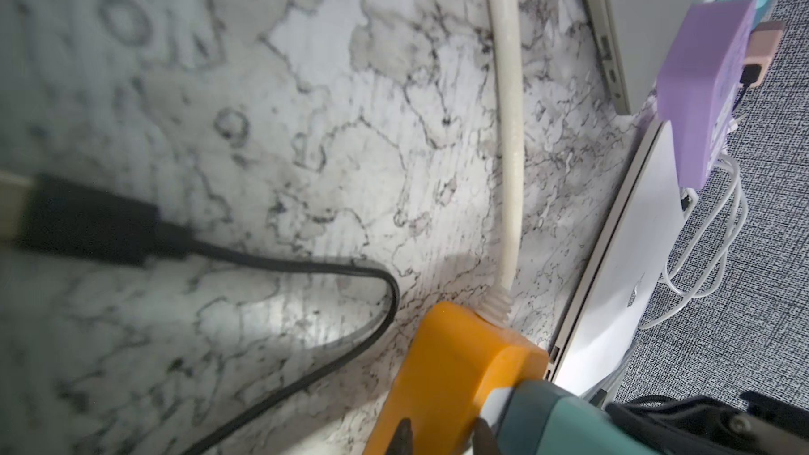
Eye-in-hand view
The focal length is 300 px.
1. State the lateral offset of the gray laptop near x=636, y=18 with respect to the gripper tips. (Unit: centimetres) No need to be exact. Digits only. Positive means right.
8
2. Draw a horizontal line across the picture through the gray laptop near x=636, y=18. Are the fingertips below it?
yes
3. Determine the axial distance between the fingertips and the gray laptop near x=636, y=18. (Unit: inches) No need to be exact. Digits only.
3
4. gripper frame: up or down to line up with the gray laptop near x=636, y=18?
up
